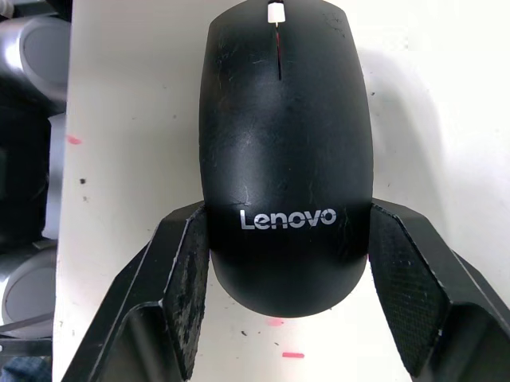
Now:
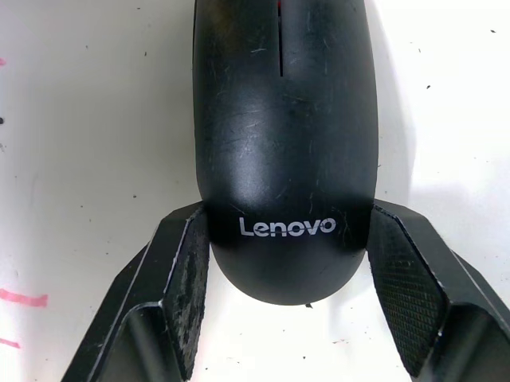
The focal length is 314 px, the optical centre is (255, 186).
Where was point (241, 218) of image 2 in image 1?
moved
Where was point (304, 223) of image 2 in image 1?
moved
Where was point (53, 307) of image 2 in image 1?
hidden
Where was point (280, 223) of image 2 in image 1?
moved
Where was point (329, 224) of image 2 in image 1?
moved
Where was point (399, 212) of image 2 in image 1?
on the gripper
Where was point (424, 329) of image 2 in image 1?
on the gripper
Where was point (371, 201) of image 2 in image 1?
on the gripper
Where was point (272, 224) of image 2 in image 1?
moved
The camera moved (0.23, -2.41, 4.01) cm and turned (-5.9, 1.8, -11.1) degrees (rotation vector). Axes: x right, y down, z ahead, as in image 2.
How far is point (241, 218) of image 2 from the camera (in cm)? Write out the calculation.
Match in image 1: it moved, so can't triangulate
Depth by eye ≈ 8.3 cm
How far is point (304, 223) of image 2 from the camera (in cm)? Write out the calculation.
Match in image 1: it moved, so can't triangulate
Depth by eye ≈ 8.2 cm
